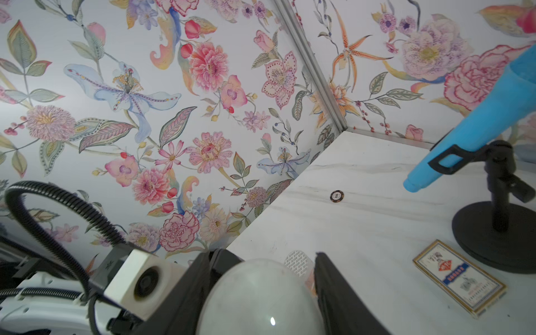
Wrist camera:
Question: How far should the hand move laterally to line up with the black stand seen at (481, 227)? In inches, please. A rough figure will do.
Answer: Right 15 inches

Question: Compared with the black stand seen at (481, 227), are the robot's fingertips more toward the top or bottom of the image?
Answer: Bottom

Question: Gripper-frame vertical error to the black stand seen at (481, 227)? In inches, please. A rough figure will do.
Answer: Down 6 inches

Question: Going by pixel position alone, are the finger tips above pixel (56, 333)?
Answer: Yes

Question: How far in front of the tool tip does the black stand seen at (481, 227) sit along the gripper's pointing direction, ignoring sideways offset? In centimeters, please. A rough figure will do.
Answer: About 18 centimeters

